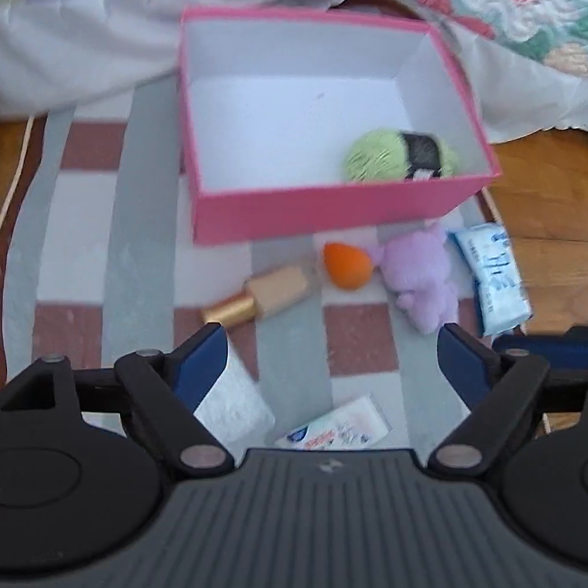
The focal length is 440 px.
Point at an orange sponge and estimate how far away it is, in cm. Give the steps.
Pixel: (348, 265)
Endpoints: (323, 262), (372, 272)
Size in the image = sqrt((372 - 323)^2 + (272 - 262)^2) = 50 px
Actual size ≈ 4.6 cm
Depth = focal length * actual size / size in the image = 440 * 4.6 / 50 = 40.5 cm
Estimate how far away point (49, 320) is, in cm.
31.9
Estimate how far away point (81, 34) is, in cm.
36.7
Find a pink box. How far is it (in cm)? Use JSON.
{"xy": [280, 88], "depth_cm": 49.8}
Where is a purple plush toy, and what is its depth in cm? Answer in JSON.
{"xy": [412, 262], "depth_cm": 41.7}
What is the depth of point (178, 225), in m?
0.40
